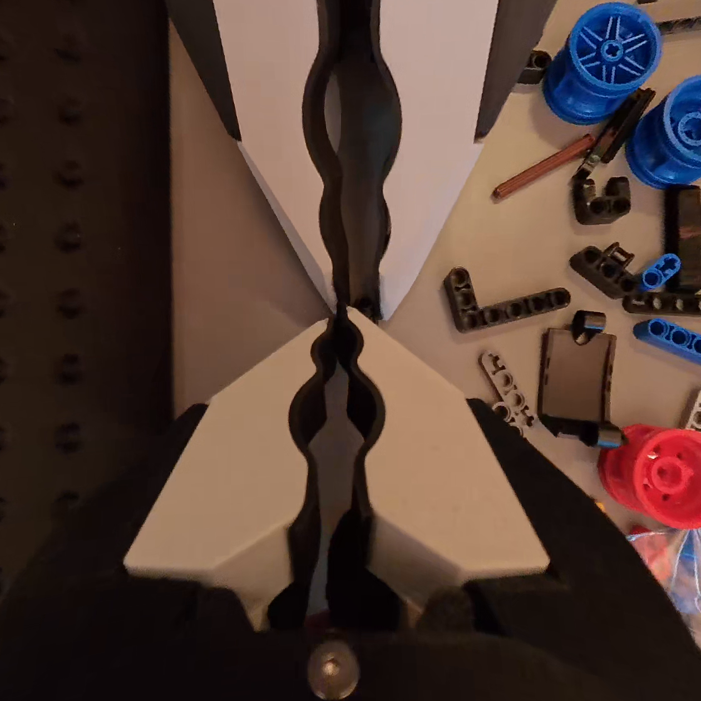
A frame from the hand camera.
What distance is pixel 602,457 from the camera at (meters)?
~0.159 m
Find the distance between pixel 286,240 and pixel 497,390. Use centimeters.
~9.4 cm
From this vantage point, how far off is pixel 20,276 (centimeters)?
~14.3 cm
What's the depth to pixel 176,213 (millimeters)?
~165 mm
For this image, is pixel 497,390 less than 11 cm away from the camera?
nope
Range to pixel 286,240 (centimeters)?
~16.6 cm
